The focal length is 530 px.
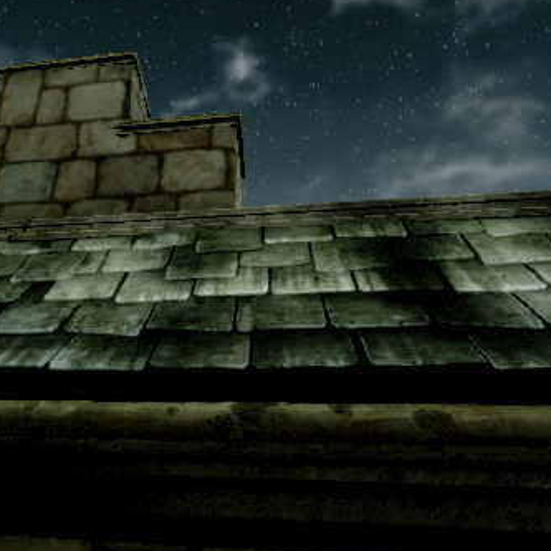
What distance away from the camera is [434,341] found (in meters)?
2.31

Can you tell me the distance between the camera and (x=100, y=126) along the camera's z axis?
4476 mm

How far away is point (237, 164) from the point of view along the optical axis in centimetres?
447

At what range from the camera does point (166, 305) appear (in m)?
2.73

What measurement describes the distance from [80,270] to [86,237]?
508 millimetres

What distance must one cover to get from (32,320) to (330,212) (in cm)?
219

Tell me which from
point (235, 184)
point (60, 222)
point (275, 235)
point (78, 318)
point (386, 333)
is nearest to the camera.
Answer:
point (386, 333)

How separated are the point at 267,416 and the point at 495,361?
960 mm

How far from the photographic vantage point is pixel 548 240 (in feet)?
10.9

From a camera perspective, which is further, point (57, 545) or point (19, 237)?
point (19, 237)

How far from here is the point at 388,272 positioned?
120 inches

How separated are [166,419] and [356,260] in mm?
1788

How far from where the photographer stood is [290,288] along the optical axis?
287cm

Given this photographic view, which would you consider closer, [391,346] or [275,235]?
[391,346]

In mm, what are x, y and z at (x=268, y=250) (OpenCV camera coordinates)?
(-66, -141, 3341)

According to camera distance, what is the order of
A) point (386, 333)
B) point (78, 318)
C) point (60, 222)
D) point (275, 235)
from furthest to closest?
point (60, 222)
point (275, 235)
point (78, 318)
point (386, 333)

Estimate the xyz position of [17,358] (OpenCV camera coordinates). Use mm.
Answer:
(-1141, 365, 2153)

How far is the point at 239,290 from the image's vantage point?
113 inches

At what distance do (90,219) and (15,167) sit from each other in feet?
3.28

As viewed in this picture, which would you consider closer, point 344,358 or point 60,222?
point 344,358

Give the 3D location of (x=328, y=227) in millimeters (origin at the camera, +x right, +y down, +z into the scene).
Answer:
(306, -292, 3568)

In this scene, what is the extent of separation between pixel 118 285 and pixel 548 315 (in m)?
2.11

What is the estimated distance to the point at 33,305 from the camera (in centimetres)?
276
